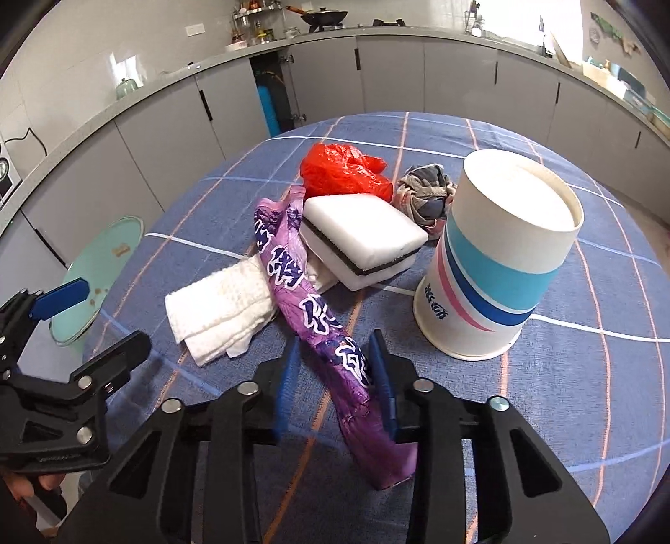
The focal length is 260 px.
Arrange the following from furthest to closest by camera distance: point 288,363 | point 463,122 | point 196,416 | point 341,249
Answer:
point 463,122
point 341,249
point 288,363
point 196,416

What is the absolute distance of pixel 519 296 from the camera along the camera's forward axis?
0.079 meters

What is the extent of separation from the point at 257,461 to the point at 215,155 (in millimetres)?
1145

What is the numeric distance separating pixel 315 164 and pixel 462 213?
0.384ft

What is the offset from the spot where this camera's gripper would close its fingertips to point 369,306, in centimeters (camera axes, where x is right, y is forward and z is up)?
(2.1, 1.8, 1.8)

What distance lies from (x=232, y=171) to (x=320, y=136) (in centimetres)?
11.4

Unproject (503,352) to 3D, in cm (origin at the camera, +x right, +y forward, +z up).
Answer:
(9.5, 11.5, -4.3)

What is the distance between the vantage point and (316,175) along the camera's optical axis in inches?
6.66

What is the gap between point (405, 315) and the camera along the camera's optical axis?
5.54 inches

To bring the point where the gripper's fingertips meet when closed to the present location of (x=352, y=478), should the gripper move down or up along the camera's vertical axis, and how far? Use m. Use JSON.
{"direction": "down", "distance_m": 0.056}

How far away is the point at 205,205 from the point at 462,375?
0.252 meters

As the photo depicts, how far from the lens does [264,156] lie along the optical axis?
0.273 meters

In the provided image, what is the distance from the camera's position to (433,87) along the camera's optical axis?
113.2cm

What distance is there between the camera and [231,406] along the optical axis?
0.067 metres

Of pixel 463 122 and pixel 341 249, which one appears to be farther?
pixel 463 122

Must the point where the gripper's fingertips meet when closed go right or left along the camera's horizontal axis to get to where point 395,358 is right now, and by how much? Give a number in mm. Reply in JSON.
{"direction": "right", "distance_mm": 24}

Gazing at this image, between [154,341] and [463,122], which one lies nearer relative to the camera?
[154,341]

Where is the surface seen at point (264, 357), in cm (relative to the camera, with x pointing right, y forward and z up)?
(-3.7, 13.5, -4.6)

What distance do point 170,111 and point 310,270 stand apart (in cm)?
95.9

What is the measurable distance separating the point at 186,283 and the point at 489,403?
0.639 feet

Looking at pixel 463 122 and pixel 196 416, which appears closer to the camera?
pixel 196 416

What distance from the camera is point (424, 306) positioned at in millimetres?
127

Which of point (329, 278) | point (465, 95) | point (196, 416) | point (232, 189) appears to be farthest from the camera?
point (465, 95)

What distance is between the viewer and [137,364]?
4.05 inches

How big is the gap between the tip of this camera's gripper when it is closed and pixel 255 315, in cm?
4.5

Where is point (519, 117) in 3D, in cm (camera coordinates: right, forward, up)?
(113.4, 103.0, 94.8)

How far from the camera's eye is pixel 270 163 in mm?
259
